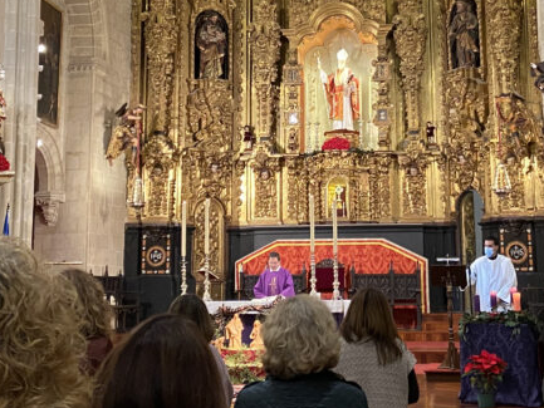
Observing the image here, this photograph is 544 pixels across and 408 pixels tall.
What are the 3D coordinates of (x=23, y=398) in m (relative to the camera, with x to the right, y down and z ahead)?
(-0.34, 0.26, 1.38)

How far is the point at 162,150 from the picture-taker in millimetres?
21297

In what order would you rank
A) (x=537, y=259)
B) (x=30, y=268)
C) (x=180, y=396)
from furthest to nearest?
(x=537, y=259) > (x=180, y=396) > (x=30, y=268)

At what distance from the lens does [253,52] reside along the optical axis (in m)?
22.4

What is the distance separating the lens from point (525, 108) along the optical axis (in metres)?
19.7

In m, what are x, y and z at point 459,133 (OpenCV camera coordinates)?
(3.93, -1.48, 20.81)

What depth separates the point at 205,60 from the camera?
73.1ft

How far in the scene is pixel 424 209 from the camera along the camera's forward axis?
69.8ft

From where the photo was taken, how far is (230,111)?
22.3m

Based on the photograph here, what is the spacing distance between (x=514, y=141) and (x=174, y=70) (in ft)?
24.5

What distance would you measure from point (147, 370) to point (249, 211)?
65.4 ft

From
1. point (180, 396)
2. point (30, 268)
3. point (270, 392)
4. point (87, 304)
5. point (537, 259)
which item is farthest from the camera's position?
point (537, 259)

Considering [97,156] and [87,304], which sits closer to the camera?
[87,304]

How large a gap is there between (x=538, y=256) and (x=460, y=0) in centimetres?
572

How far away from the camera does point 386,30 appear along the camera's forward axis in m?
22.0

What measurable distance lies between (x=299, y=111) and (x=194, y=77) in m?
2.49

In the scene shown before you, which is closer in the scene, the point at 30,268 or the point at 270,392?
the point at 30,268

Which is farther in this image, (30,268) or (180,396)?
(180,396)

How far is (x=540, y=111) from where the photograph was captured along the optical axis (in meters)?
19.6

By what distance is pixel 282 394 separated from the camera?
3218 millimetres

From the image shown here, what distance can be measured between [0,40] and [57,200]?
4869 mm

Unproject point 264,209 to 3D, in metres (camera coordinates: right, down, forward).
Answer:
(-0.16, 0.09, 22.06)

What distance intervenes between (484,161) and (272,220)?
476 cm
